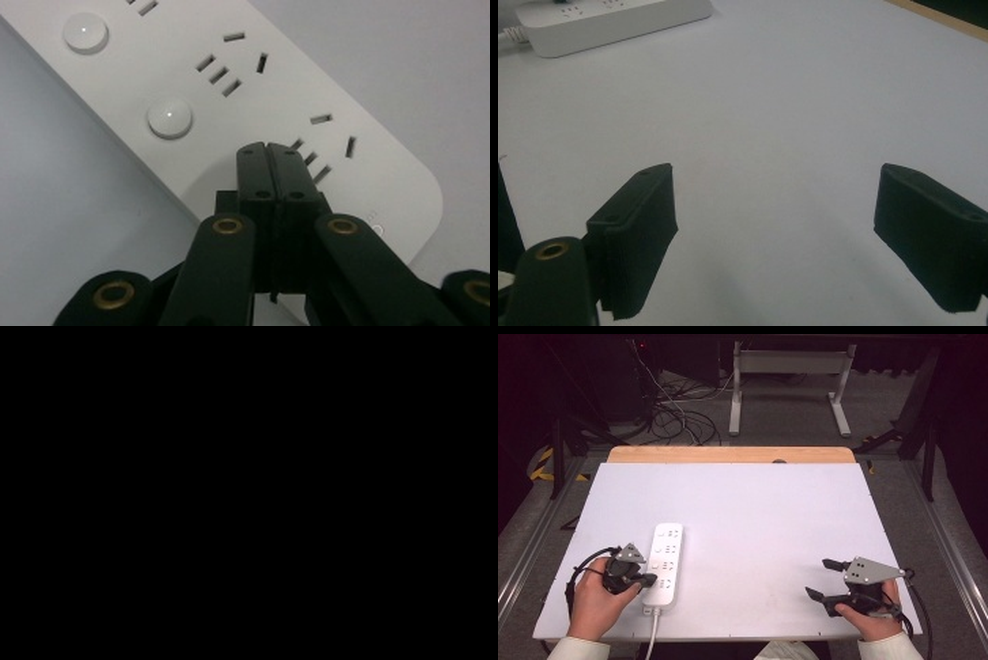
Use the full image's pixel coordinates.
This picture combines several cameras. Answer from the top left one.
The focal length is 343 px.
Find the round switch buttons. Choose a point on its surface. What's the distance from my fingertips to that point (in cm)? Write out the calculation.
Where the fingertips would meet: at (273, 195), depth ~ 11.2 cm
Round switch buttons: at (169, 117), depth ~ 11.2 cm
Forward = object depth - fingertip depth = 11.2 - 11.2 = 0.0 cm
Right of the fingertips ~ -3.4 cm
Down from the fingertips ~ -2.5 cm
Straight-line distance = sqrt(forward**2 + right**2 + down**2) = sqrt(0.0**2 + (-3.4)**2 + (-2.5)**2) = 4.2 cm
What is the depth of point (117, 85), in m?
0.114
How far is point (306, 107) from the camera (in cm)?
11.8
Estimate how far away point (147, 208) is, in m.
0.137
